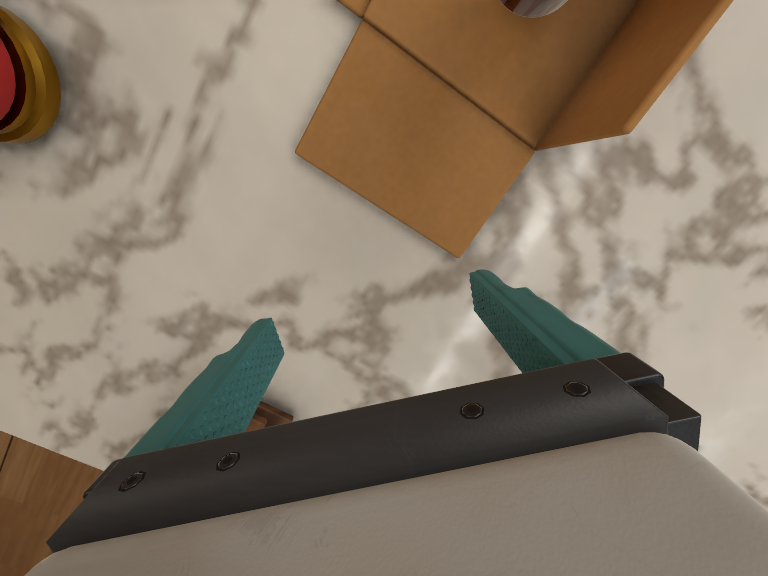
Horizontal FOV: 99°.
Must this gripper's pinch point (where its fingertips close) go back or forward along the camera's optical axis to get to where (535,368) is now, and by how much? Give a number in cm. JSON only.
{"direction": "back", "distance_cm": 7.3}

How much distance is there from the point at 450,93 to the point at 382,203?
8.2 centimetres

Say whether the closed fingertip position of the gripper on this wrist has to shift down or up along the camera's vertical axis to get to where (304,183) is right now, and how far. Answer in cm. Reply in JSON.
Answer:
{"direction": "up", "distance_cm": 8.9}

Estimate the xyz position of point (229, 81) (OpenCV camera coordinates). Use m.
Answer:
(-0.100, -0.133, 0.213)

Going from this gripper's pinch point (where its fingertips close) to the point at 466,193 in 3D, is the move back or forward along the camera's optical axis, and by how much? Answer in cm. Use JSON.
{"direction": "forward", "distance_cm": 4.9}

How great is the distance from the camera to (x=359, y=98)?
213mm

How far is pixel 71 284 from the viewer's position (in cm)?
25.1

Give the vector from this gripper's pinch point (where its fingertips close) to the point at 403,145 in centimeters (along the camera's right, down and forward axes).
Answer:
(1.9, -11.1, 3.8)

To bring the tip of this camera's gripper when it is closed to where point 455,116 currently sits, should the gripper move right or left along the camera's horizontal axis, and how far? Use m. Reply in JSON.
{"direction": "right", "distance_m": 0.053}

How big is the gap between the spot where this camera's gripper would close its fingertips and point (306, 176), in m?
0.12

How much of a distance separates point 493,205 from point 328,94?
0.13 metres

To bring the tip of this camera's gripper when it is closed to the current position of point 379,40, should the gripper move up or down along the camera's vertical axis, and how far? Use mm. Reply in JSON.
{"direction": "up", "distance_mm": 168}

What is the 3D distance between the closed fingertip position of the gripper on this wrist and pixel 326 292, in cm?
8.5

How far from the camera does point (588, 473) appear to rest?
0.05m

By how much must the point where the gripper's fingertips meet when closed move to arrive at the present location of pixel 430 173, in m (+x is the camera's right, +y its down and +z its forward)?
(0.038, -0.094, 0.044)

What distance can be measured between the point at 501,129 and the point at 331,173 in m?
0.12

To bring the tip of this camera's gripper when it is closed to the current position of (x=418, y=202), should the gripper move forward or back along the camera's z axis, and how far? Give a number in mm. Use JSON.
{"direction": "forward", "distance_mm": 50}

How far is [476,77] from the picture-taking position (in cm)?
21.0

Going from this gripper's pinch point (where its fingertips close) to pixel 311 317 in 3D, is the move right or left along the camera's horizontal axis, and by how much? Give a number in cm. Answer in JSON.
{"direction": "left", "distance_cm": 5.3}

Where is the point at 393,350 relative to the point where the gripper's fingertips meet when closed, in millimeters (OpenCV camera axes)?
(14, 38, 92)
